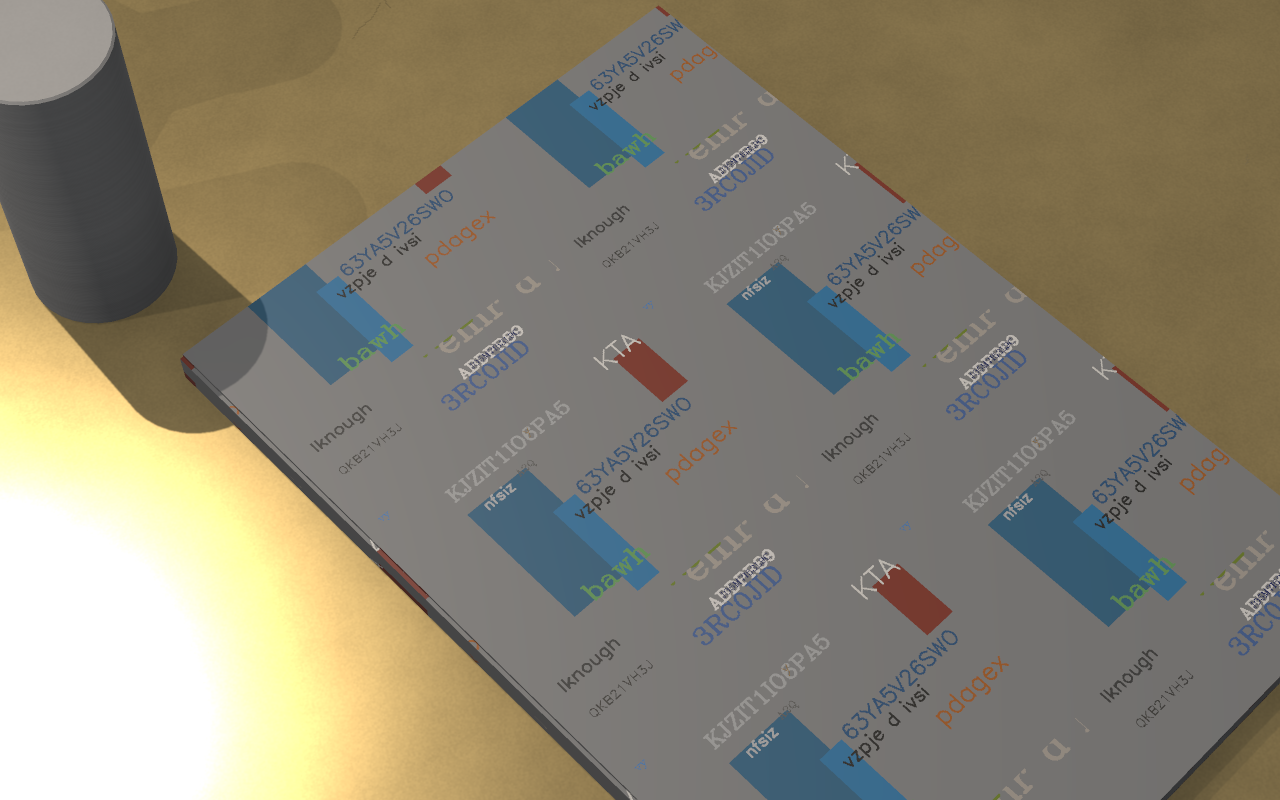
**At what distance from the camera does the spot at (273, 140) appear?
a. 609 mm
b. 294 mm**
a. 609 mm

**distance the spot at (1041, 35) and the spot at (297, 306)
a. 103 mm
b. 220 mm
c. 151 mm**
b. 220 mm

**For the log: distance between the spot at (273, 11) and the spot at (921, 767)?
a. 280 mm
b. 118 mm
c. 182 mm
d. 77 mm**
a. 280 mm

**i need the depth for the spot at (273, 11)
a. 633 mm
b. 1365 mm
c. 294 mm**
a. 633 mm

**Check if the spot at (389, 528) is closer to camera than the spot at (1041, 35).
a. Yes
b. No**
a. Yes

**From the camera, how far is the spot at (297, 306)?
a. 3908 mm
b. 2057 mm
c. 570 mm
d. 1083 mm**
c. 570 mm

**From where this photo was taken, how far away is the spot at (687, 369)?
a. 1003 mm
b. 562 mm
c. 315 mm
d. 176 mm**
b. 562 mm

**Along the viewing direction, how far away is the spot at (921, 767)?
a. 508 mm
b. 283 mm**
a. 508 mm

